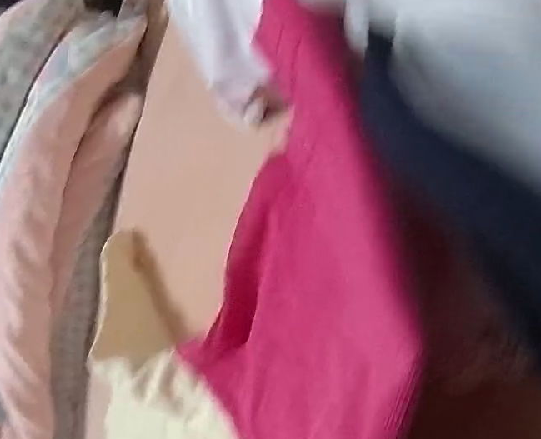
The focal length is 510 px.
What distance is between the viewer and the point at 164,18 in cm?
67.6

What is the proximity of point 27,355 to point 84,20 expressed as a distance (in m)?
0.526

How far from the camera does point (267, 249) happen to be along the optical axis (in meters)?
0.244

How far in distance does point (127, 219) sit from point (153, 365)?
14.90 inches

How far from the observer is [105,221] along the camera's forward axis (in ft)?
2.531

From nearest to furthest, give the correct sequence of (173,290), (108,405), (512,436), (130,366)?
1. (512,436)
2. (130,366)
3. (173,290)
4. (108,405)

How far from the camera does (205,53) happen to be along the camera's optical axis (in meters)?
0.210

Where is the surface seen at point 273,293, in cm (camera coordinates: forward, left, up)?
(23.4, -0.1, -3.4)

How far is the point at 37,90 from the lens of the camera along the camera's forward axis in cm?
64.7

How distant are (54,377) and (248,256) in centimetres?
79.1

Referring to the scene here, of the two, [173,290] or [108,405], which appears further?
[108,405]

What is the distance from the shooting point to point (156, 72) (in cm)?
62.9

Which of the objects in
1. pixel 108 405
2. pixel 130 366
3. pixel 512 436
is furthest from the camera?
pixel 108 405

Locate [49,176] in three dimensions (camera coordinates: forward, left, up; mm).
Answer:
(654, 294, 75)

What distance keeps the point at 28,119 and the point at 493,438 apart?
0.684 metres

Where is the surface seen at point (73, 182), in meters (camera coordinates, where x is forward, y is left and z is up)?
(0.692, 0.273, 0.066)

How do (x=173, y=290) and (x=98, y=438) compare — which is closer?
(x=173, y=290)

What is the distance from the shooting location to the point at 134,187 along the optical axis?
2.057 feet

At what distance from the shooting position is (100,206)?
2.433 feet

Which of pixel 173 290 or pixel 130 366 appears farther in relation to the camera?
pixel 173 290

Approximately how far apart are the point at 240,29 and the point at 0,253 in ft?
2.084

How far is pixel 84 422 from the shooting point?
2.856 ft
